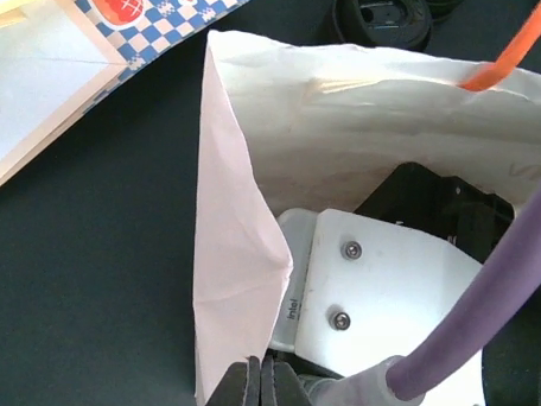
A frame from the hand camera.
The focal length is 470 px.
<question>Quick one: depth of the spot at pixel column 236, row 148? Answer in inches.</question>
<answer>4.8</answer>
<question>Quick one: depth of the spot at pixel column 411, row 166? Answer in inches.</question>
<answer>7.3</answer>
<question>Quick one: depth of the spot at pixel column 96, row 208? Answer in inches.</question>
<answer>13.6</answer>
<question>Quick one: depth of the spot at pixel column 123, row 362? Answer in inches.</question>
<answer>12.7</answer>
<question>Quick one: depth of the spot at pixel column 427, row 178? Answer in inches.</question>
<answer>7.4</answer>
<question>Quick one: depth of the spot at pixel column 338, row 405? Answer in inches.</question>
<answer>4.4</answer>
